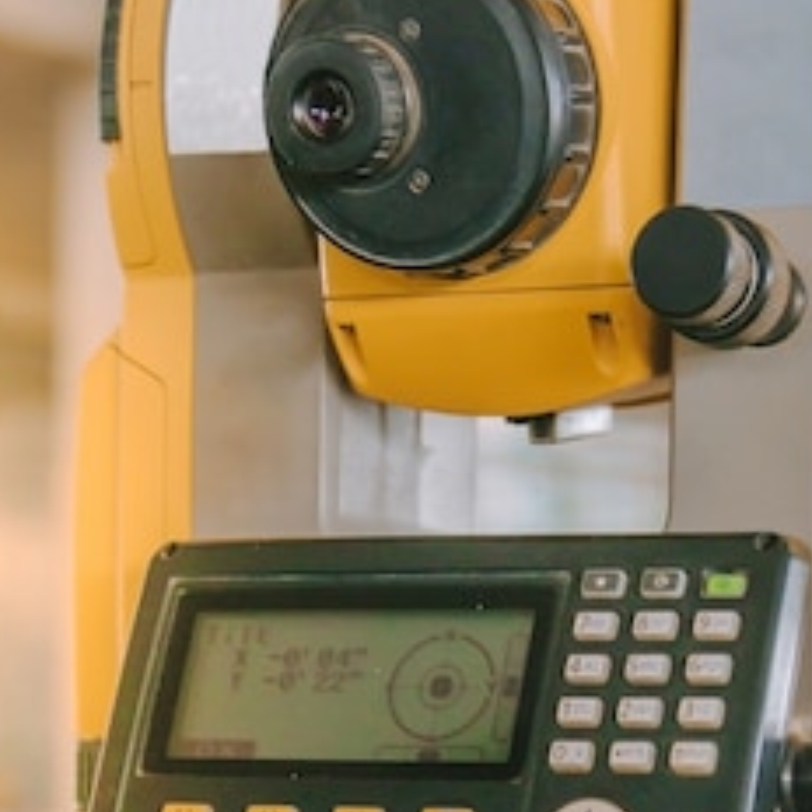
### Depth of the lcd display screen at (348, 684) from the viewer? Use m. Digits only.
1.080

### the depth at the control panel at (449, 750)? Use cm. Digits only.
105.1

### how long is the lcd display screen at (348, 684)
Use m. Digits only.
0.098

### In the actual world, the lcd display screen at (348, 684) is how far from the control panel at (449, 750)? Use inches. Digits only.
1.8

